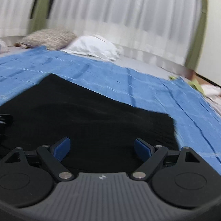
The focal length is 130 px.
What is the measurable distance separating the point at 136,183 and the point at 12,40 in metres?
1.863

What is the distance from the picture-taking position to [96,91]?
34.9 cm

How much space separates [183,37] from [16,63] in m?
1.794

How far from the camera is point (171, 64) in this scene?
5.010 ft

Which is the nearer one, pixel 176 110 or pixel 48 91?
pixel 48 91

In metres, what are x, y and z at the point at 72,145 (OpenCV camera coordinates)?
(-0.047, 0.044, 0.152)

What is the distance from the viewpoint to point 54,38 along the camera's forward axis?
3.119 ft

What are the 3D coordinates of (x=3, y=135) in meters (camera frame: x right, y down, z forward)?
(-0.132, 0.033, 0.114)

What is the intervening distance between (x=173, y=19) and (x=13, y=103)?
182.4 centimetres

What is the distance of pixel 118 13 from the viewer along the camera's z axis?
123.0 centimetres

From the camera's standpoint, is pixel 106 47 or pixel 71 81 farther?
pixel 106 47

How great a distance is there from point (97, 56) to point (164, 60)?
3.398 feet

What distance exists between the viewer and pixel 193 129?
0.946ft

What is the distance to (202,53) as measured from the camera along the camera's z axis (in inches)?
44.44

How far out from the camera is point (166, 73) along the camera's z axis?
4.025ft

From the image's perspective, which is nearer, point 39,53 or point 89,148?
point 89,148

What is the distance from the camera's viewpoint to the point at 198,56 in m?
1.232

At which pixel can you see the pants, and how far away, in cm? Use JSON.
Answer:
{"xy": [87, 115], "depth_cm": 20.5}
